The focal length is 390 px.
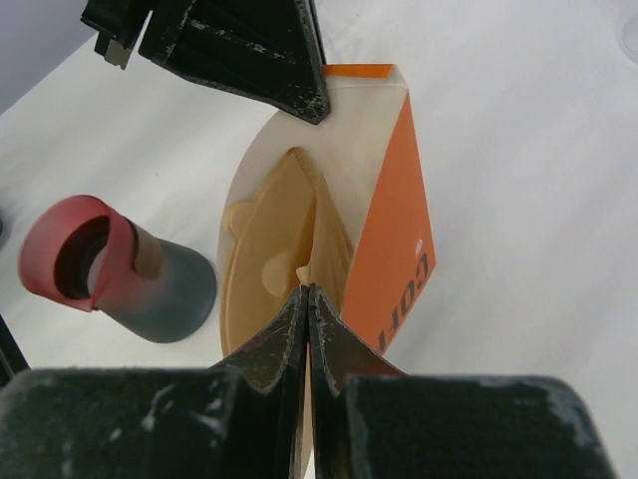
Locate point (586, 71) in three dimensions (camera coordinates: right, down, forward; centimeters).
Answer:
(25.1, -16.0, 36.2)

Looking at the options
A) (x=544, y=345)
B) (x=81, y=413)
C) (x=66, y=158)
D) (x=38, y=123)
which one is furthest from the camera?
(x=38, y=123)

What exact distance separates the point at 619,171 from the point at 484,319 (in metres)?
0.170

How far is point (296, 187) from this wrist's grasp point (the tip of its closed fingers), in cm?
7.7

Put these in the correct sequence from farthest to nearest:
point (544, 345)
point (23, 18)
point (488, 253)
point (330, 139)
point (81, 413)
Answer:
point (23, 18)
point (488, 253)
point (544, 345)
point (330, 139)
point (81, 413)

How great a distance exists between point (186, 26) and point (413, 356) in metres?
0.260

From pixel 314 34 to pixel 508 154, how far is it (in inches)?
10.01

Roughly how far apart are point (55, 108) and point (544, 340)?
0.629 meters

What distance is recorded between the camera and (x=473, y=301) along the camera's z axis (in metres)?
0.306

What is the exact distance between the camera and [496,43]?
397mm

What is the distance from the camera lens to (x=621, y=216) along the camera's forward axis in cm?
30.5

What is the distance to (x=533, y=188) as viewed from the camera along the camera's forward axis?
1.083 ft

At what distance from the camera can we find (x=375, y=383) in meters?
0.033

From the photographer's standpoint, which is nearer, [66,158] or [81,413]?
[81,413]

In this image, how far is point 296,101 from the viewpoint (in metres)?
0.180

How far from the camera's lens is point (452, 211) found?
1.112 feet

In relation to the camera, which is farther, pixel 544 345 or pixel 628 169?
pixel 628 169

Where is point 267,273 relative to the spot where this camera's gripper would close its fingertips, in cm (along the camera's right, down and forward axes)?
(-2.3, -0.4, 5.4)

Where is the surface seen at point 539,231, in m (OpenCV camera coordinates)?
(0.180, -0.010, 0.315)

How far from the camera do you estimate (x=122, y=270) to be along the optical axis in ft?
0.845

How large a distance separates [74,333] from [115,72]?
0.353 metres

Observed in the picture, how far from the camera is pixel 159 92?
48.7 cm

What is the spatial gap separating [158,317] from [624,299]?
0.354 meters

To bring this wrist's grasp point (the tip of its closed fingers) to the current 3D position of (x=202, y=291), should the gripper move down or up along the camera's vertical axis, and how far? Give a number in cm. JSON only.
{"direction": "down", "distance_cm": 2.3}

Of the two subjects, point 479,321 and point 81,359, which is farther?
point 81,359

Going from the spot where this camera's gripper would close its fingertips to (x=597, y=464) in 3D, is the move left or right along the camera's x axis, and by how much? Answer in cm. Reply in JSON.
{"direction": "right", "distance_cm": 2.5}

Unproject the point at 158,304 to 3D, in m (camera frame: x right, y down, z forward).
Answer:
(-0.125, 0.048, 0.302)
